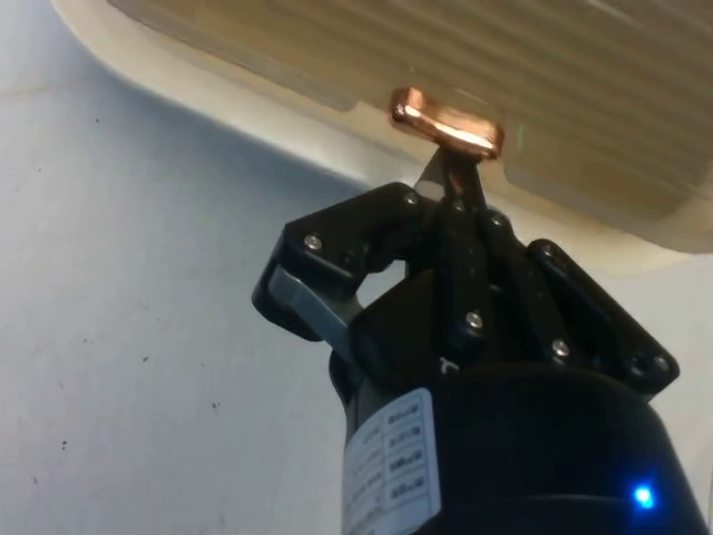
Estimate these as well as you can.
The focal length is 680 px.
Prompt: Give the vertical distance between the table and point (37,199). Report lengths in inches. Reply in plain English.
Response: Measured up from the table, point (37,199) is at 0.0 in.

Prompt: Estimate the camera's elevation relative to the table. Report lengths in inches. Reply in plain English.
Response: The lens's height over the table is 17.6 in.

